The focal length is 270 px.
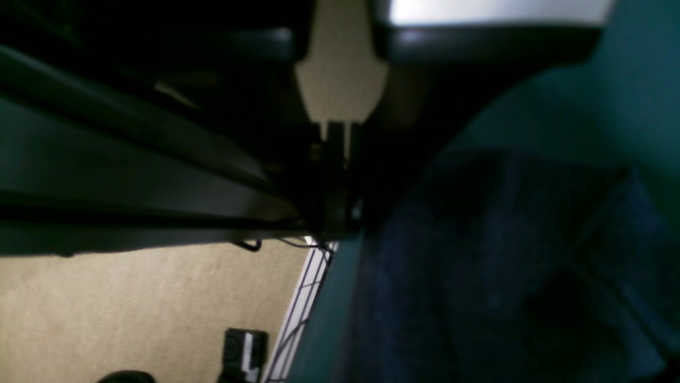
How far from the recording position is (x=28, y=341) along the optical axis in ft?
2.977

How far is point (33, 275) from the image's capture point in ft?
3.042

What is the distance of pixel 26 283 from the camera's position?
3.039ft
